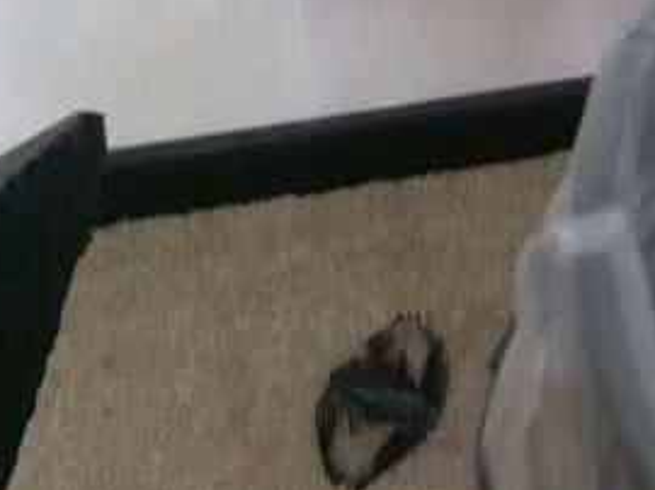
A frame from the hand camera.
**depth from camera for the black scrap seen at (x=384, y=403)
(Unit: mm) No need to be exact.**
501

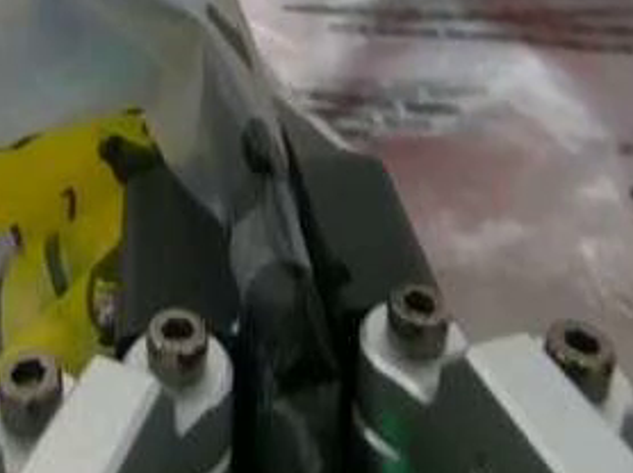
**depth from camera for the point at (x=67, y=114)
(Unit: mm) No need to be exact.**
133

